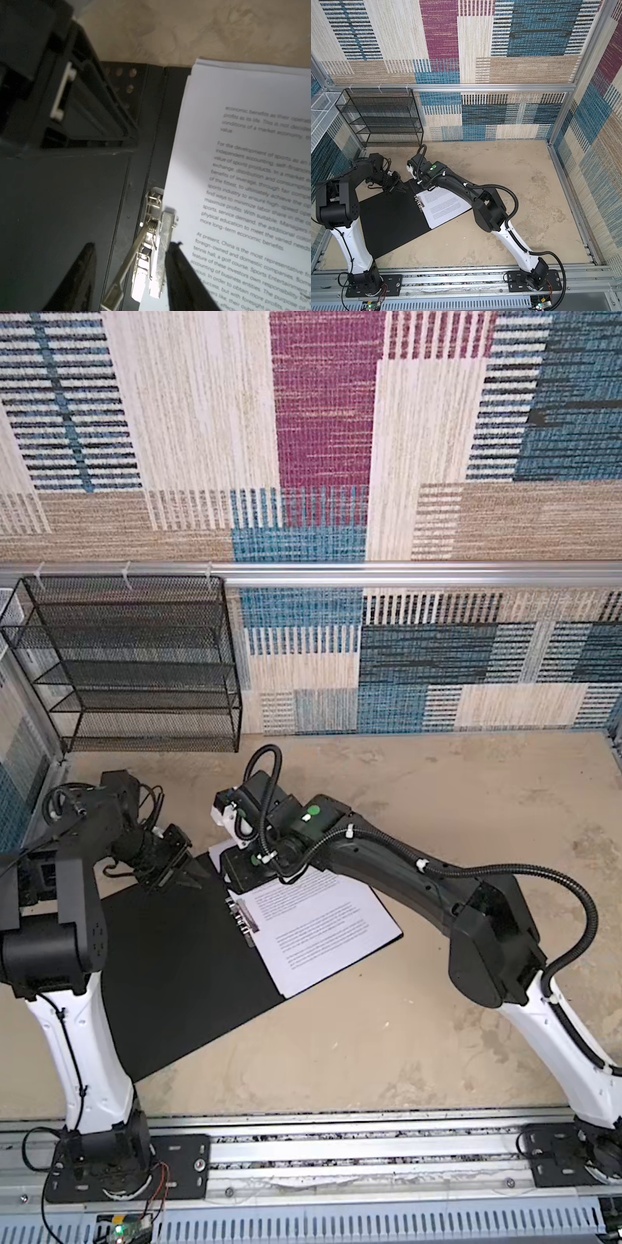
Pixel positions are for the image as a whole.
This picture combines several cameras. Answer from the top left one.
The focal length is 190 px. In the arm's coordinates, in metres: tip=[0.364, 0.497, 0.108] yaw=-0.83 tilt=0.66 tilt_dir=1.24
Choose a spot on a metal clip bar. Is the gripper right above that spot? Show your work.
Metal clip bar: at (156, 229)
Going straight down, the gripper lands at: (162, 216)
Offset right in the picture ~ -0.006 m
Offset up in the picture ~ -0.012 m
Picture right, in the arm's axes = (cos(yaw), sin(yaw)) = (cos(-0.83), sin(-0.83)) = (0.675, -0.738)
Picture up, in the arm's axes = (-sin(yaw), cos(yaw)) = (0.738, 0.675)
Move = offset right * picture right + offset up * picture up = -0.006 * (0.675, -0.738) + (-0.012) * (0.738, 0.675) = (-0.013, -0.004) m
Target = tip + move = (0.364, 0.497) + (-0.013, -0.004) = (0.351, 0.493) m
Length of the move = sqrt((-0.013)**2 + (-0.004)**2) = 0.014 m
Lined up (within 0.02 m)? 0.014 < 0.02, so yes
